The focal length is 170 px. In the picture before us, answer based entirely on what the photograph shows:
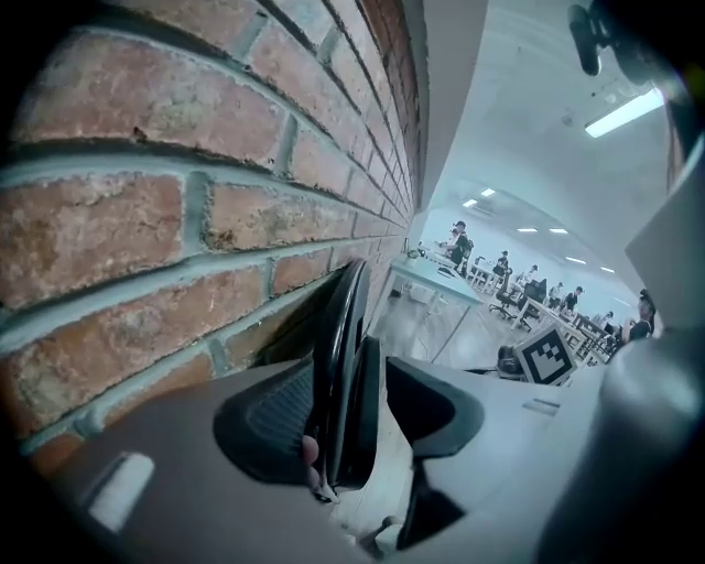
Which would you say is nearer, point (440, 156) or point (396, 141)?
point (396, 141)

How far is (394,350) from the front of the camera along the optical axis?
150.2cm

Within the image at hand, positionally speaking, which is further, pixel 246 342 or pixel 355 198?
pixel 355 198

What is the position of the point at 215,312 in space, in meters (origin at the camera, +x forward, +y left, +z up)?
(0.100, 0.102, -0.024)

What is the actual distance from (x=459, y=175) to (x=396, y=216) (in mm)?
2279

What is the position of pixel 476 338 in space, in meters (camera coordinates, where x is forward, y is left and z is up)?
(2.096, -1.859, -0.888)

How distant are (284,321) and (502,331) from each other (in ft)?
13.303

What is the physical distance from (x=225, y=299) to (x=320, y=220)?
0.130 m

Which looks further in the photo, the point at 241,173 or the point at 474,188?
the point at 474,188

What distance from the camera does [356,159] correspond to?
0.659ft

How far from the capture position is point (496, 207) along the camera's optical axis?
3.754m

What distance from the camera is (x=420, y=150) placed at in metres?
0.639

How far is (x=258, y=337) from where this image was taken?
0.510 feet

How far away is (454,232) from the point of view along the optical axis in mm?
4088

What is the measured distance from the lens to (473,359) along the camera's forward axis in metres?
1.619

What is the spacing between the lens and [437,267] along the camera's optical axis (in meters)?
1.822

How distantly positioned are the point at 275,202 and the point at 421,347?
188.3cm
